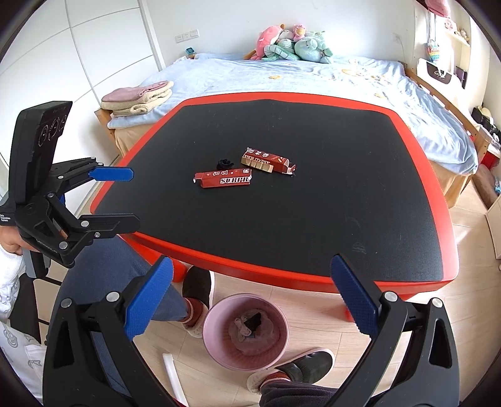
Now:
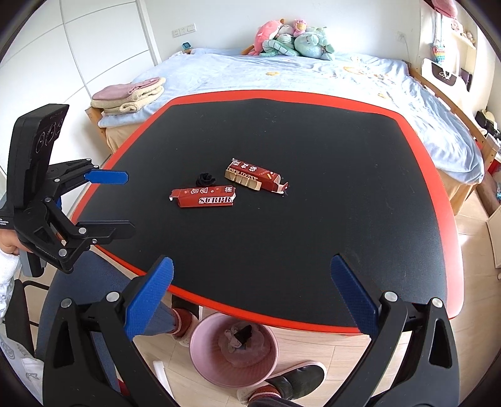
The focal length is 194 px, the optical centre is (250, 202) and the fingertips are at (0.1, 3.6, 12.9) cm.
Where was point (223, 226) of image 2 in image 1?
[242, 201]
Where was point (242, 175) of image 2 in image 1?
[257, 160]
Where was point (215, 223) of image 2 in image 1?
[235, 198]
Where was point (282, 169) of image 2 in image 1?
[289, 156]
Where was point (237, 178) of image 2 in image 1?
[252, 163]
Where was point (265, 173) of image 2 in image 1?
[276, 158]
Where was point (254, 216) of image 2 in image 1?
[268, 192]
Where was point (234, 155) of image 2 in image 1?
[248, 145]
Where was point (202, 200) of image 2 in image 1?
[223, 180]
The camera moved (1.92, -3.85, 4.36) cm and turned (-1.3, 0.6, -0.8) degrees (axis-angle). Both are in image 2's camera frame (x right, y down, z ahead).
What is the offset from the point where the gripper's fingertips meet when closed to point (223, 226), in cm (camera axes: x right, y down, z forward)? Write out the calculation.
Same point in image 1: (242, 201)
Lens distortion: small
Corrected for the turn = (242, 201) rotated by (1.3, -0.6, 0.8) degrees = (240, 196)
Disparity in y = 196 - 226 = -30 px
Pixels from centre = 196 - 202 = -6 px
Depth = (focal length · move down - pixels from centre · move ahead) / disparity = (194 · (-3.85) - (-6) · 4.36) / (-30) = (-746.9 - (-26.16)) / (-30) = -720.74 / (-30) = 24.0 cm
Right of the camera = (x - centre x) · depth / focal length = (223 - 250) · 24.0 / 194 = -3.3 cm
Down from the camera = (y - centre y) · depth / focal length = (226 - 202) · 24.0 / 194 = 3.0 cm
From the fingertips = (right, down, depth) - fingertips = (-3.3, 3.0, 24.0) - (0.1, 3.6, 12.9) = (-3.4, -0.6, 11.1) cm
Between the fingers? no
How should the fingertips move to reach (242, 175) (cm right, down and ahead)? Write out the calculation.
Same point in image 1: (257, 160)
Lens distortion: small
Corrected for the turn = (257, 160) rotated by (1.3, -0.6, 0.8) degrees = (256, 155)
Disparity in y = 155 - 175 = -20 px
Pixels from centre = 155 - 202 = -47 px
Depth = (focal length · move down - pixels from centre · move ahead) / disparity = (194 · (-3.85) - (-47) · 4.36) / (-20) = (-746.9 - (-204.92)) / (-20) = -541.98 / (-20) = 27.1 cm
Right of the camera = (x - centre x) · depth / focal length = (242 - 250) · 27.1 / 194 = -1.1 cm
Down from the camera = (y - centre y) · depth / focal length = (175 - 202) · 27.1 / 194 = -3.8 cm
From the fingertips = (right, down, depth) - fingertips = (-1.1, -3.8, 27.1) - (0.1, 3.6, 12.9) = (-1.2, -7.4, 14.2) cm
Between the fingers? no
